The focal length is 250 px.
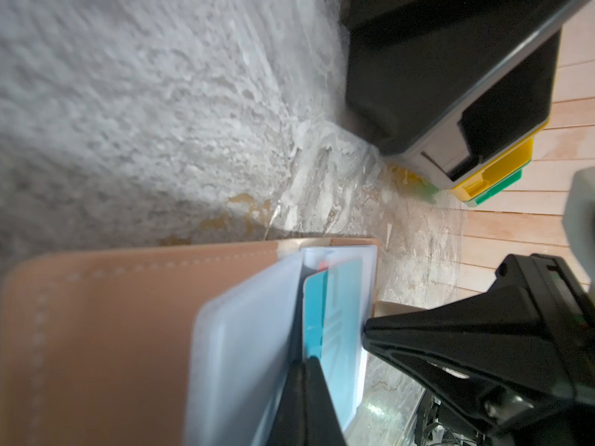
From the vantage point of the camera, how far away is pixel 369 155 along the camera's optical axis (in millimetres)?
145

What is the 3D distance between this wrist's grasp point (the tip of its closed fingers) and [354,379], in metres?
0.06

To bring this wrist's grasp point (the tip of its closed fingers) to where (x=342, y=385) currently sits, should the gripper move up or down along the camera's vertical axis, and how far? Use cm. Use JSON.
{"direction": "down", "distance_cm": 2.4}

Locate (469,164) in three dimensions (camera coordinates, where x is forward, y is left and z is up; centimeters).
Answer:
(16.6, -11.5, 3.7)

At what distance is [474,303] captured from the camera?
12.5 centimetres

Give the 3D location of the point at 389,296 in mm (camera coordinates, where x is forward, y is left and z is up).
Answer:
(200, -75, -56)

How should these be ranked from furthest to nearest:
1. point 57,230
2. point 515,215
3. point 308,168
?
1. point 515,215
2. point 308,168
3. point 57,230

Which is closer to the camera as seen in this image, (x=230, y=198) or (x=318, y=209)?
(x=230, y=198)

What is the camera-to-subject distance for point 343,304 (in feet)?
0.39

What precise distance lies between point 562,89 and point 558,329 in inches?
29.23

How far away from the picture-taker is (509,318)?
4.47 inches

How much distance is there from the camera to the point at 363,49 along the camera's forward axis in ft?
0.37

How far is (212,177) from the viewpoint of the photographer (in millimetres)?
71

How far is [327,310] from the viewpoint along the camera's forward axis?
0.11 meters

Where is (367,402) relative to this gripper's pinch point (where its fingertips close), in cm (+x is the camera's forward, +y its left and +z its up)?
(9.3, -5.2, -7.4)

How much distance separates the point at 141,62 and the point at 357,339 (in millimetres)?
140

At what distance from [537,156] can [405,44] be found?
2.374 feet

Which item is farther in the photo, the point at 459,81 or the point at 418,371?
the point at 418,371

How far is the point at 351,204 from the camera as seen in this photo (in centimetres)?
13.4

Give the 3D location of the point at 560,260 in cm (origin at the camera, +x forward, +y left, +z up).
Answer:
(13.4, -14.6, -2.0)

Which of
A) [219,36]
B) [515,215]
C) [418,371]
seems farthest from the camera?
[515,215]

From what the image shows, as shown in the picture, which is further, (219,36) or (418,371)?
(418,371)

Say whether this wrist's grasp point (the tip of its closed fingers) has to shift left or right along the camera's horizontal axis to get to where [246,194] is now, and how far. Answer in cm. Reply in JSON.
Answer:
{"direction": "left", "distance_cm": 1.8}

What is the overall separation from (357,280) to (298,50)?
10.1cm

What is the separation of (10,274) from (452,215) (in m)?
0.47

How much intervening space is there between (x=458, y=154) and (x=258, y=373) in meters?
0.15

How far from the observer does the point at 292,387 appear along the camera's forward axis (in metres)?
0.08
